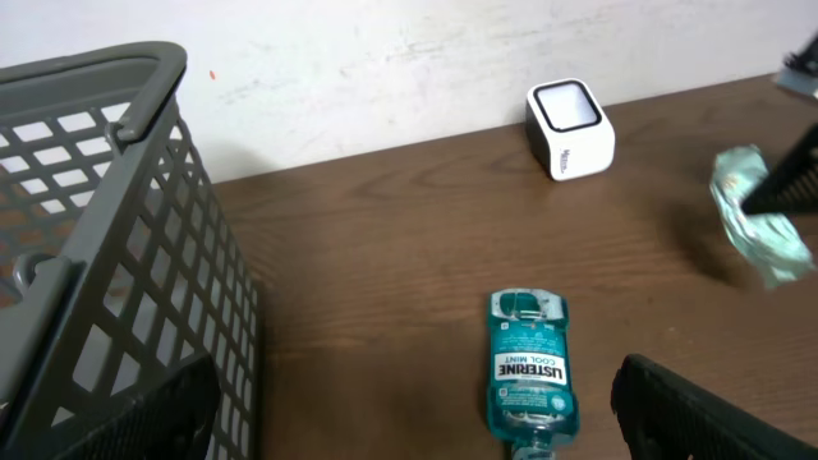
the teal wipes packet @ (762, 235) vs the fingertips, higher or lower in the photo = higher
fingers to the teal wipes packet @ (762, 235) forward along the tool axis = 23.0 centimetres
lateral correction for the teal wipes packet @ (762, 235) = right
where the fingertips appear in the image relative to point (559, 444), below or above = above
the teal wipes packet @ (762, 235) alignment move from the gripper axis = 28.7 centimetres right, 8.0 centimetres down
